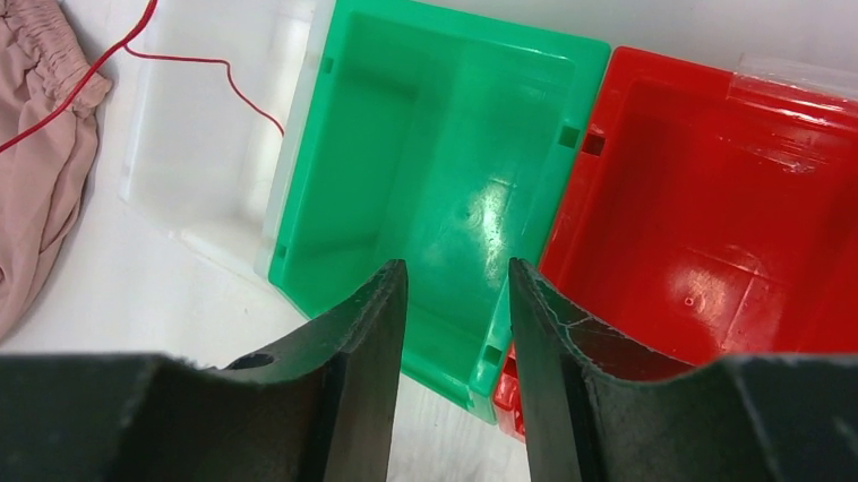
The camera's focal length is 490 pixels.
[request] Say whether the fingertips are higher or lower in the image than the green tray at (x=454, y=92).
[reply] lower
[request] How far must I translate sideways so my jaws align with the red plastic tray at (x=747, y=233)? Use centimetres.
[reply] 13.4 cm to the right
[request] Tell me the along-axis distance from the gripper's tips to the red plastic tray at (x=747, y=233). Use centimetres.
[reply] 5.2 cm
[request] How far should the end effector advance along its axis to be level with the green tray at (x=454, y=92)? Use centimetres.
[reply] 14.5 cm
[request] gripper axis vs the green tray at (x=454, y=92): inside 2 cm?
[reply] no
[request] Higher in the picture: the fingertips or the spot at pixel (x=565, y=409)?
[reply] the fingertips
